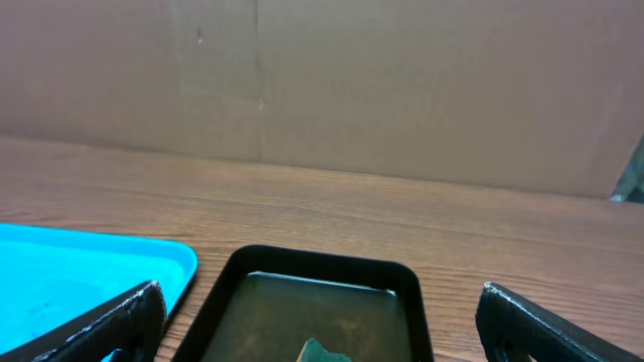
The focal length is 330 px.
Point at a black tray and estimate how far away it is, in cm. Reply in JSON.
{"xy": [292, 296], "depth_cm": 33.4}
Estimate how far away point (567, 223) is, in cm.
50.8
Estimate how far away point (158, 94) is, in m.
0.613
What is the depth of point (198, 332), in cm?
26.2
